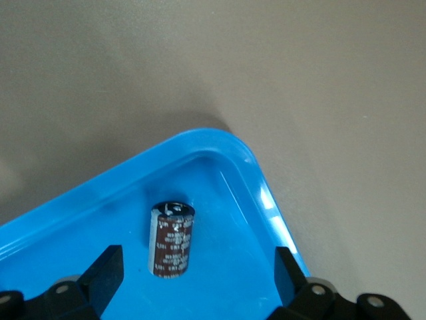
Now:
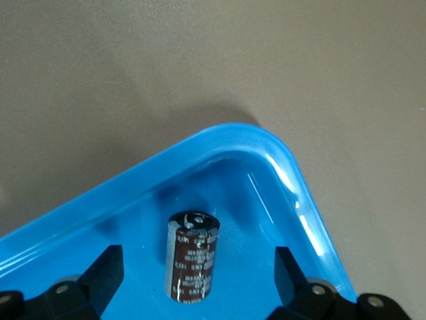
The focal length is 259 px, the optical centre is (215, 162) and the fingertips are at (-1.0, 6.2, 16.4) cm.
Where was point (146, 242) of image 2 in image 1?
[133, 227]
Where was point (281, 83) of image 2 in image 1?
[248, 94]
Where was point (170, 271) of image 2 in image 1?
[152, 251]
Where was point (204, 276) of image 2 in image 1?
[181, 255]
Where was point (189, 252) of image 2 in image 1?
[168, 235]
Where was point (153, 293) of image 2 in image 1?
[138, 273]
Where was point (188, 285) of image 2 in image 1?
[168, 262]
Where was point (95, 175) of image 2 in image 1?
[89, 169]
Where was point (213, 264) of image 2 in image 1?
[189, 245]
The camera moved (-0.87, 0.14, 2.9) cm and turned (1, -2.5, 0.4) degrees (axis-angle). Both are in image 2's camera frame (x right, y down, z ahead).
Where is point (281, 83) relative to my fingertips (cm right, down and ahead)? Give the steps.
Same point in image 1: (248, 94)
Lens distortion: small
Without the rotation = (248, 94) rotated by (-1, 2.5, -0.4) degrees = (259, 98)
Shift in x = 259 − 281 = -22 px
Pixels from centre = 259 − 215 = 44 px
Depth = (focal length × move right − pixels from centre × move ahead) ÷ shift = (259 × (-0.87) − 44 × 2.9) ÷ (-22) = (-225.33 − 127.6) ÷ (-22) = -352.93 ÷ (-22) = 16.0 cm
Right of the camera = (x − centre x) × depth ÷ focal length = (281 − 215) × 16.0 ÷ 259 = 4.1 cm
Down from the camera = (y − centre y) × depth ÷ focal length = (83 − 162) × 16.0 ÷ 259 = -4.9 cm
From the fingertips = (right, down, depth) − fingertips = (4.1, -4.9, 16.0) − (-1.0, 6.2, 16.4) = (5.1, -11.1, -0.4) cm
Between the fingers? no
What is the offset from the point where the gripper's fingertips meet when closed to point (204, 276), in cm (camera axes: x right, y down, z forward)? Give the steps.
Same point in image 1: (181, 255)
Lens distortion: small
Without the rotation = (181, 255) rotated by (-1, 2.5, -0.4) degrees = (193, 260)
Shift in y = 260 − 276 = -16 px
Pixels from centre = 260 − 162 = 98 px
Depth = (focal length × move down − pixels from centre × move ahead) ÷ shift = (259 × 0.14 − 98 × 2.9) ÷ (-16) = (36.26 − 284.2) ÷ (-16) = -247.94 ÷ (-16) = 15.5 cm
Right of the camera = (x − centre x) × depth ÷ focal length = (204 − 215) × 15.5 ÷ 259 = -0.7 cm
Down from the camera = (y − centre y) × depth ÷ focal length = (276 − 162) × 15.5 ÷ 259 = 6.8 cm
From the fingertips = (right, down, depth) − fingertips = (-0.7, 6.8, 15.5) − (-1.0, 6.2, 16.4) = (0.3, 0.6, -0.9) cm
Between the fingers? yes
